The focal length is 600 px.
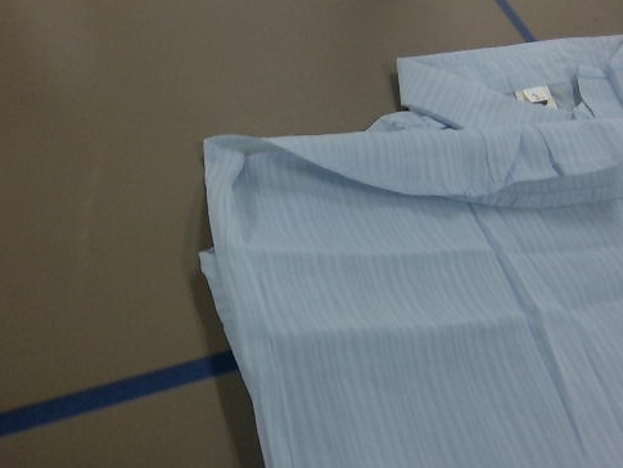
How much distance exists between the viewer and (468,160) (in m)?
0.355

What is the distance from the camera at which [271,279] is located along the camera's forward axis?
0.937ft

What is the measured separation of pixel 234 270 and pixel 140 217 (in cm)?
5.7

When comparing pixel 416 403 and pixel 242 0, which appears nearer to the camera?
pixel 416 403

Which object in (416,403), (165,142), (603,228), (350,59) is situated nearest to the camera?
(416,403)

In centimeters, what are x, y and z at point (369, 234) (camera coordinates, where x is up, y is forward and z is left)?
(0.0, 31.4, -3.0)

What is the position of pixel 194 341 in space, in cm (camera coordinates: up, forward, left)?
(-4.9, 26.9, 5.3)

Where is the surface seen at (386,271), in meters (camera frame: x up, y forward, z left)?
(-0.019, 0.304, -0.038)

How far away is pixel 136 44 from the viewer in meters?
0.359

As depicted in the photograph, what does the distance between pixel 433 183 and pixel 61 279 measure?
0.203m

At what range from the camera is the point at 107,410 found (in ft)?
0.805

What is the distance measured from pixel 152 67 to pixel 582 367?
28.6 cm

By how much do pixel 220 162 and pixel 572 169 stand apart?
21.4 centimetres

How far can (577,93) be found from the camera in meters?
0.418

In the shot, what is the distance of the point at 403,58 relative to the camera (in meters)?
0.397

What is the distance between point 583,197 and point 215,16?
256 millimetres

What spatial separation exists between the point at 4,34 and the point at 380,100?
0.226 meters

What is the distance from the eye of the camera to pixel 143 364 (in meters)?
0.258

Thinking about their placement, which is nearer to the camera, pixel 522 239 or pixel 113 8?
pixel 522 239

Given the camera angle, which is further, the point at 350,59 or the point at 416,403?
the point at 350,59

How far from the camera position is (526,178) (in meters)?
0.359

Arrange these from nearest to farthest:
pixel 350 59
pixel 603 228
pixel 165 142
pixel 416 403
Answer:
pixel 416 403, pixel 165 142, pixel 603 228, pixel 350 59

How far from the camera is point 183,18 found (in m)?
0.380
